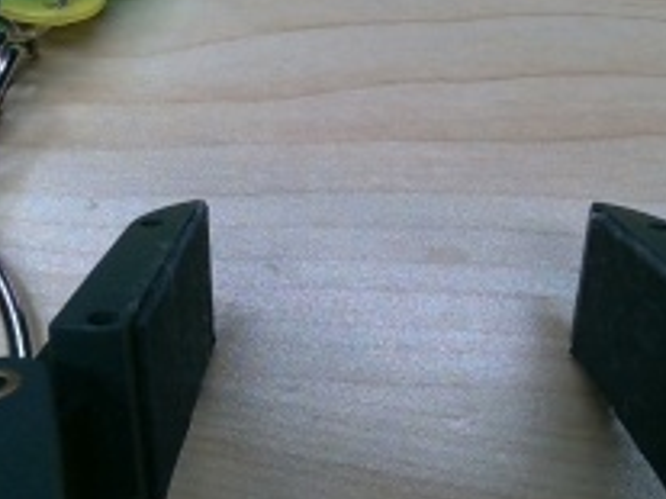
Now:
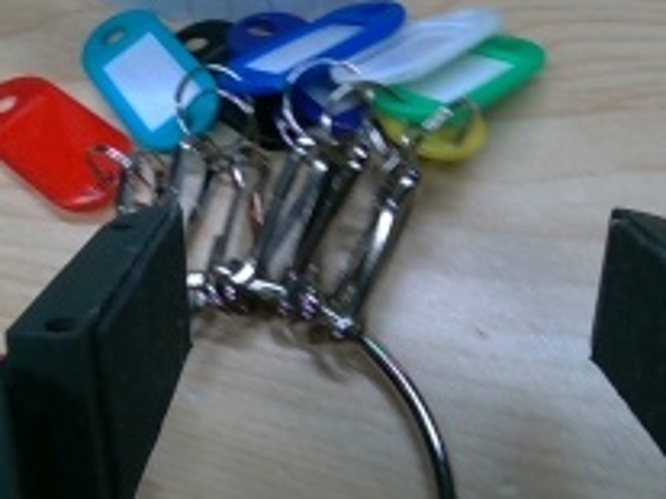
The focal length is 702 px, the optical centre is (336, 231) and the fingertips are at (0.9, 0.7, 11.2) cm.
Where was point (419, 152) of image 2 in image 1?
[8, 17]
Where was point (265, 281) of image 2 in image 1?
out of view
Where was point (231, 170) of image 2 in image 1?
out of view
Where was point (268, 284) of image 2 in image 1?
out of view
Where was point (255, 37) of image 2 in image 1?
out of view
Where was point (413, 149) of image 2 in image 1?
[6, 19]
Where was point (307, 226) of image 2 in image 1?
out of view
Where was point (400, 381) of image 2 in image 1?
out of view
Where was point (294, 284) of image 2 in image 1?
out of view
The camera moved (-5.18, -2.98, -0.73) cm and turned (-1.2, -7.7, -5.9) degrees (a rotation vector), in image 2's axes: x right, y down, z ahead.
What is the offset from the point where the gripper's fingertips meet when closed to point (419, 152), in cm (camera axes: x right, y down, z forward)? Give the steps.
Match in image 1: (8, 17)
Lens distortion: small
Corrected for the turn = (8, 17) rotated by (1.2, 7.7, 5.9) degrees = (138, -15)
Shift in x = 138 − 419 = -281 px
Pixels from centre = 138 − 336 = -198 px
Depth = (focal length × move right − pixels from centre × move ahead) / shift = (702 × (-5.18) − (-198) × (-0.73)) / (-281) = (-3636.36 − 144.54) / (-281) = -3780.9 / (-281) = 13.5 cm
Right of the camera = (x − centre x) × depth / focal length = (419 − 336) × 13.5 / 702 = 1.6 cm
Down from the camera = (y − centre y) × depth / focal length = (152 − 231) × 13.5 / 702 = -1.5 cm
Offset = (right, down, depth) − fingertips = (1.6, -1.5, 13.5) − (0.9, 0.7, 11.2) = (0.7, -2.2, 2.3) cm
Is that point where the fingertips would close? no
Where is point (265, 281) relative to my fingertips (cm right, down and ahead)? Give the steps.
Match in image 1: out of view, so can't triangulate
Depth ≈ 13.2 cm
Right of the camera = (x − centre x) × depth / focal length = (265 − 336) × 13.2 / 702 = -1.3 cm
Down from the camera = (y − centre y) × depth / focal length = (281 − 231) × 13.2 / 702 = 0.9 cm
Offset = (right, down, depth) − fingertips = (-1.3, 0.9, 13.2) − (0.9, 0.7, 11.2) = (-2.2, 0.2, 2.0) cm
Is that point where the fingertips would close? no
